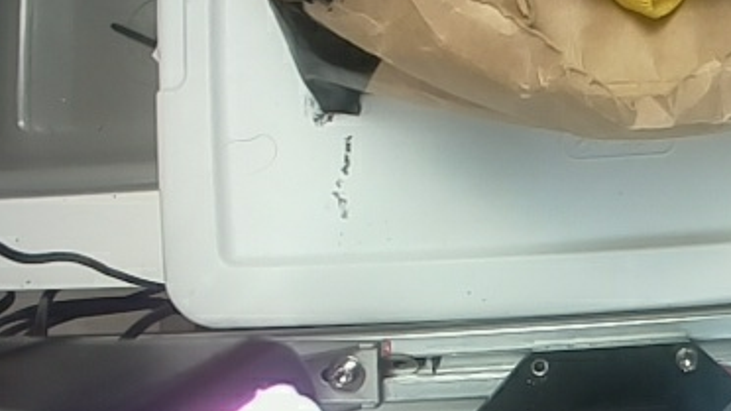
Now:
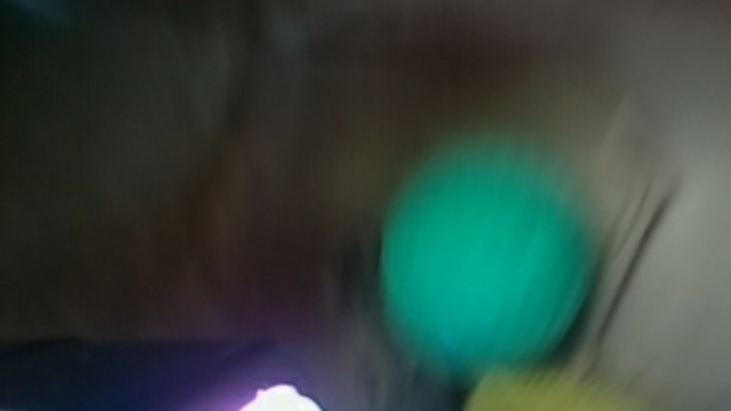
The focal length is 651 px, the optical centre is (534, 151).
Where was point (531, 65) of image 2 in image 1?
out of view
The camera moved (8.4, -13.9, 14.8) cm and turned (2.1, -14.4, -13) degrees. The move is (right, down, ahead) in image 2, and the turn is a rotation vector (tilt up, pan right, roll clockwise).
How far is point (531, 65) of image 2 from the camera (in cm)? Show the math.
In image 1: out of view, so can't triangulate
Estimated depth: about 14.0 cm
